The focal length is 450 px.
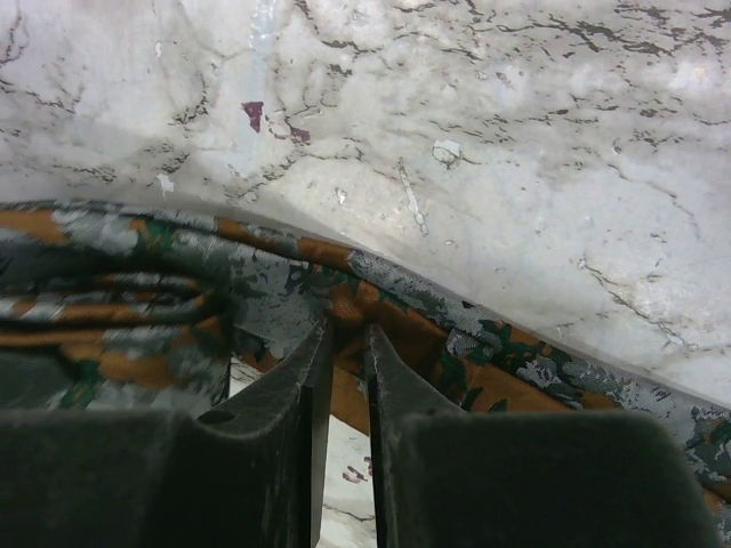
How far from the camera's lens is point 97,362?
123 mm

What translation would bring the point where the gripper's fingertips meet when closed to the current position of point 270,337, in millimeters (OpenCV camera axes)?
(-28, 1, 3)

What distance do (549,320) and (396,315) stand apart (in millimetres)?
46

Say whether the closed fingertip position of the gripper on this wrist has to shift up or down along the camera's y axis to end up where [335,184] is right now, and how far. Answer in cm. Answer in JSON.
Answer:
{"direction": "up", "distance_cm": 4.8}

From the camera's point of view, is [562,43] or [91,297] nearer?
[562,43]

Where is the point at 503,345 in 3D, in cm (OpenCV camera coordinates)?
(3.9, 2.0, 13.1)

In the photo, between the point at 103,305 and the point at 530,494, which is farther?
the point at 103,305

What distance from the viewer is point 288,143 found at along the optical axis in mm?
140

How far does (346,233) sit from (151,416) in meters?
0.113

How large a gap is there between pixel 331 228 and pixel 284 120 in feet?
0.119

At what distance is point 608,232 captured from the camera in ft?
0.392

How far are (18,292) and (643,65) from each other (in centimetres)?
17.6

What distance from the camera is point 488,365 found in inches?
5.21

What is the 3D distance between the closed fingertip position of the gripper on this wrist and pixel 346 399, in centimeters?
2.2

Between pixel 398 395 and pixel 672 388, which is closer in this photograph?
pixel 398 395

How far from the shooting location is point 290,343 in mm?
151

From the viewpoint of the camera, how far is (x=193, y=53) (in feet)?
0.459

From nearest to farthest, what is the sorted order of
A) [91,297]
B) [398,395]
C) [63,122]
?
[398,395] → [91,297] → [63,122]

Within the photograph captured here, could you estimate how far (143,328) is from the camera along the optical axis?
0.421 feet

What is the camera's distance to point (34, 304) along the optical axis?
12.4cm

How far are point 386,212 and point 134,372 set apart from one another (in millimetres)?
87

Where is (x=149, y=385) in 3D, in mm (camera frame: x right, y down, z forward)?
(-64, 31, 129)

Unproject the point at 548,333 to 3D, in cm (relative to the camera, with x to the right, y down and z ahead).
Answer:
(5.4, 1.7, 13.4)

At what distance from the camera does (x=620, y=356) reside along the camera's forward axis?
130mm

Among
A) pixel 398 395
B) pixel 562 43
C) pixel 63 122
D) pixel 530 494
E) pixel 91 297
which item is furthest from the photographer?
pixel 63 122

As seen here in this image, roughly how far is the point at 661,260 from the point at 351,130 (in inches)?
3.66

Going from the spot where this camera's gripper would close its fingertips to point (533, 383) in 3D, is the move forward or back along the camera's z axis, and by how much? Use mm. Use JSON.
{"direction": "back", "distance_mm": 18}
